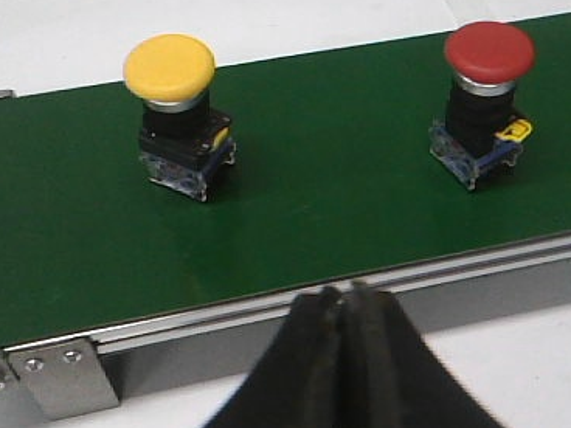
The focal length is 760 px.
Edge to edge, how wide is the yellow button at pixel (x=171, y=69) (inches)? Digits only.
1.5
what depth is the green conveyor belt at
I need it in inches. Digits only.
14.0
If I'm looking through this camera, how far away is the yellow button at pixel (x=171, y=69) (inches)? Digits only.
12.7
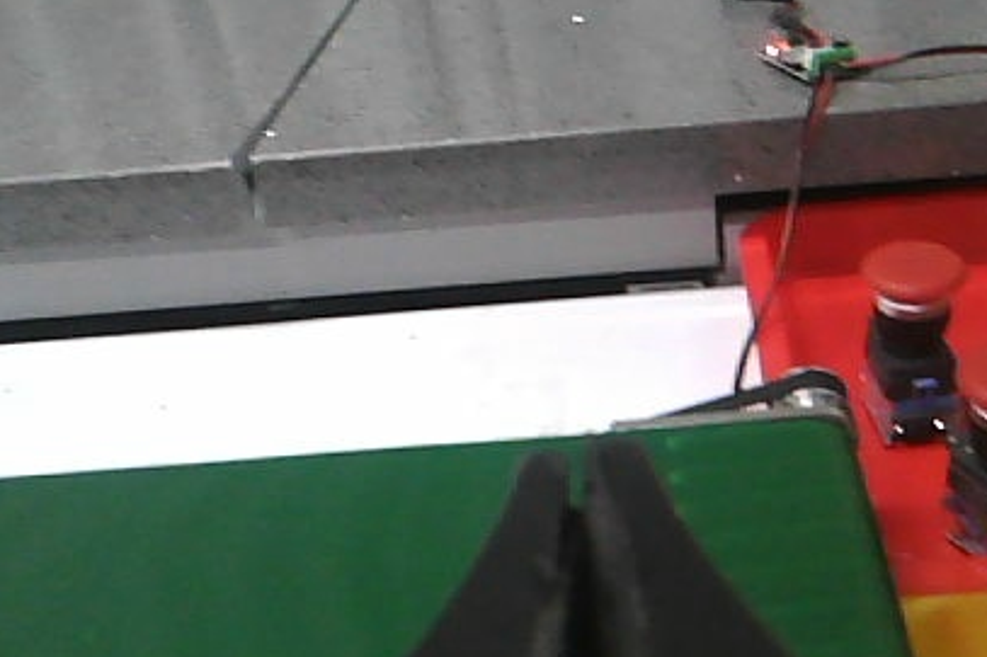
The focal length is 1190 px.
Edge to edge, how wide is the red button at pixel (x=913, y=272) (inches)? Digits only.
1.5
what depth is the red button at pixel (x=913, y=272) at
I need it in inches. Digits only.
17.5
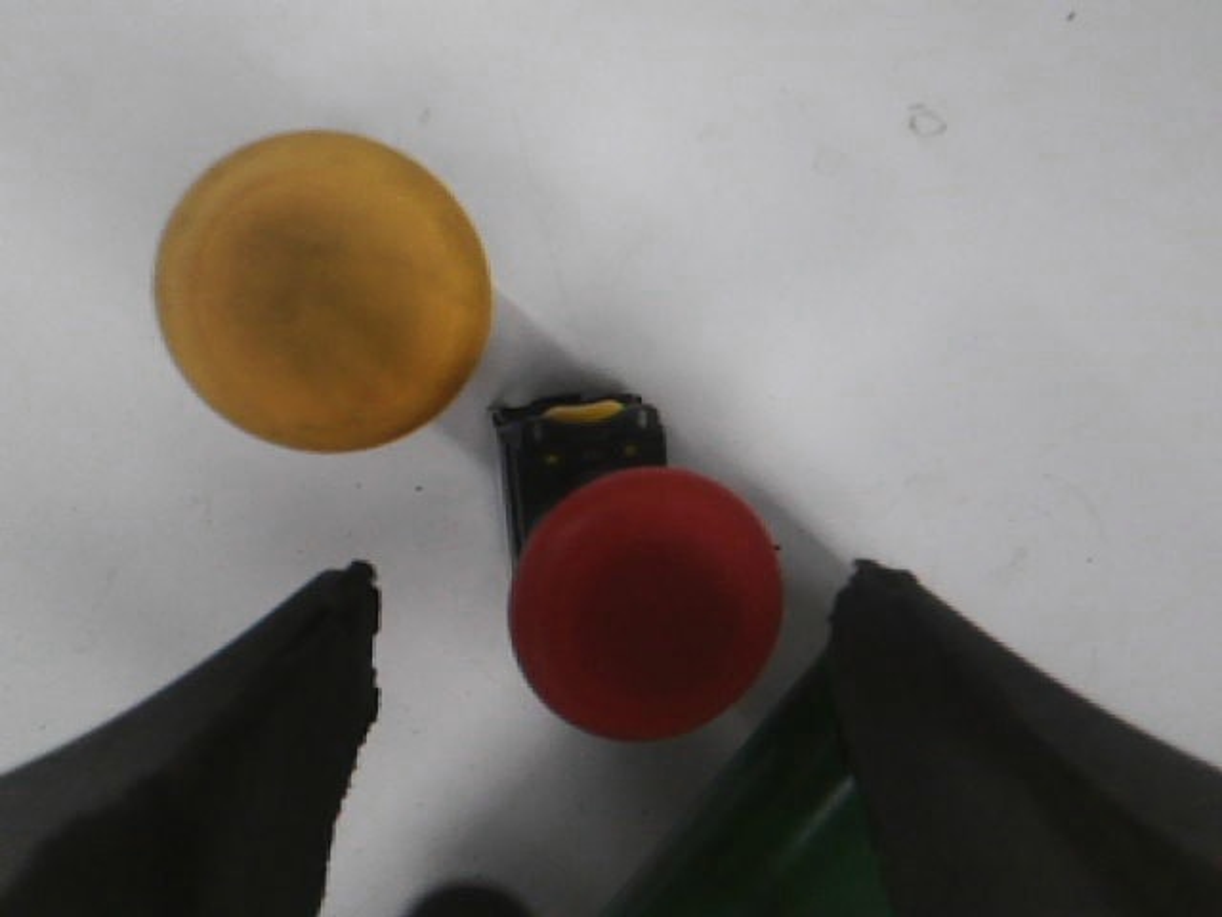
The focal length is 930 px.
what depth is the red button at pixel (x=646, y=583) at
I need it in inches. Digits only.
5.0
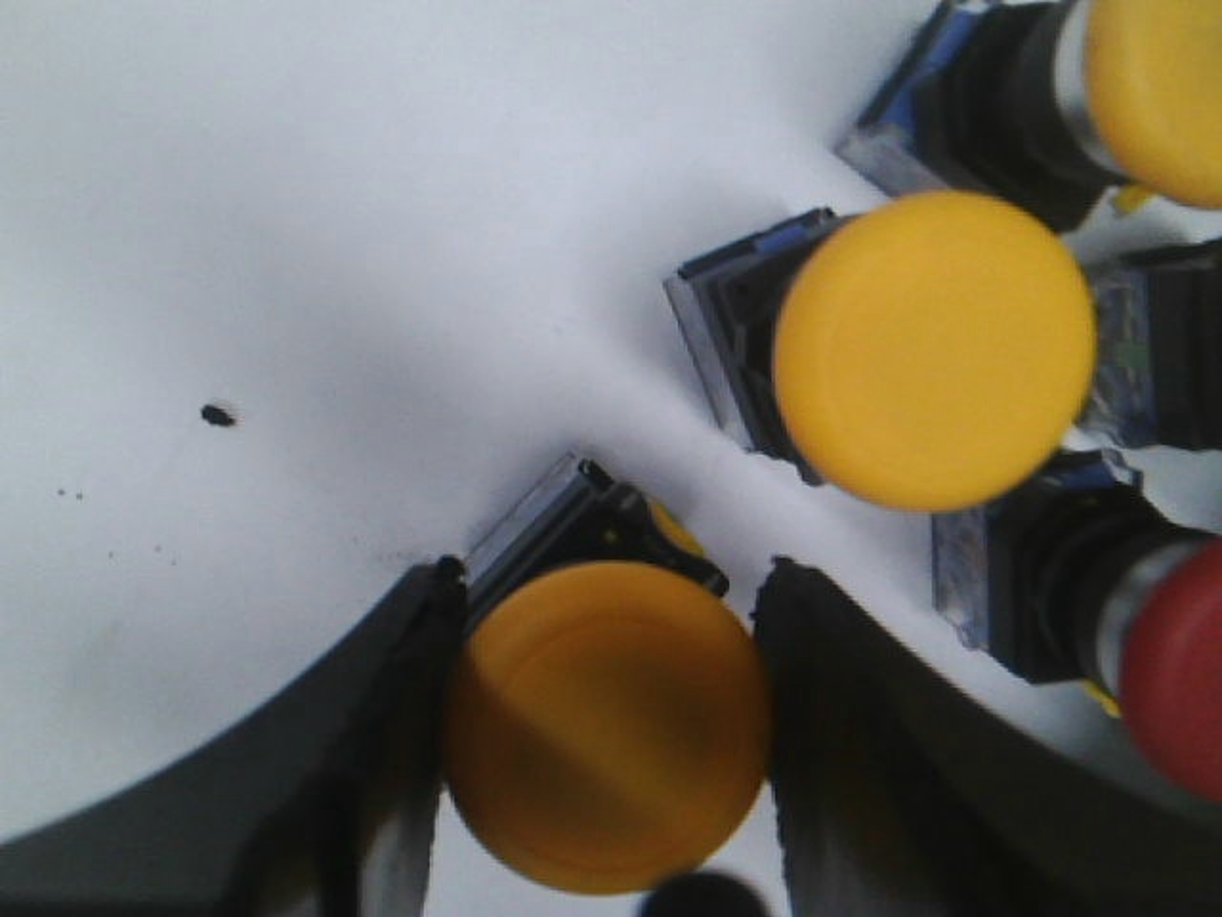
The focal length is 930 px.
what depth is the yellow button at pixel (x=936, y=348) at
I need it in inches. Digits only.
4.3
